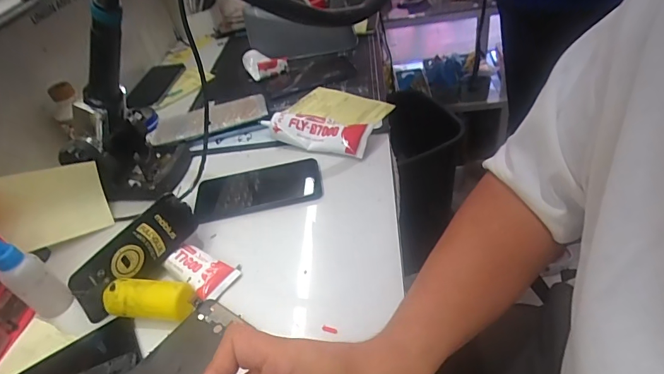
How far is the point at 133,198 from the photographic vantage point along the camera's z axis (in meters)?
0.569

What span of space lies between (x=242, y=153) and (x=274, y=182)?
9.6cm

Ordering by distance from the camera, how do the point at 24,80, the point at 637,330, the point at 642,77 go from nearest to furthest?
1. the point at 642,77
2. the point at 637,330
3. the point at 24,80

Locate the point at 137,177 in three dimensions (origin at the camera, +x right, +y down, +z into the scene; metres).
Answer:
(-0.280, -0.014, 0.593)

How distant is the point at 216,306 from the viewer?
1.289ft

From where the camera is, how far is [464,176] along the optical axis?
1.597 meters

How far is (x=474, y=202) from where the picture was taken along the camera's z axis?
1.255 feet

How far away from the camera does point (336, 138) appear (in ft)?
1.835

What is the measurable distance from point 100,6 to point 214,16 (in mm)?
643

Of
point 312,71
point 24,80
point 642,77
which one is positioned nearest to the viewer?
point 642,77

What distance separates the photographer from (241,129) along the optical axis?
63.5 cm

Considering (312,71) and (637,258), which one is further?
(312,71)

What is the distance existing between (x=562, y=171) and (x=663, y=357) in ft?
0.472

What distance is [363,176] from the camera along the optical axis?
0.546 meters

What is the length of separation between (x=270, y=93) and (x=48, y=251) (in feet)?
1.330

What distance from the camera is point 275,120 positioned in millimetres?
591

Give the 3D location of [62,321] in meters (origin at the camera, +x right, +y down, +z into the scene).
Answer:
(-0.280, 0.140, 0.426)

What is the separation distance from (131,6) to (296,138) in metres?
0.521

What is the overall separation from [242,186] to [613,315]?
41.7 cm

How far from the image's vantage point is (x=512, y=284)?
0.351 meters

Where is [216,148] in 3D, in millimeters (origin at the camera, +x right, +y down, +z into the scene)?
(-177, -60, 630)

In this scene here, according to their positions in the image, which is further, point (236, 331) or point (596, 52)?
point (596, 52)

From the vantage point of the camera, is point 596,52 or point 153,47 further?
point 153,47
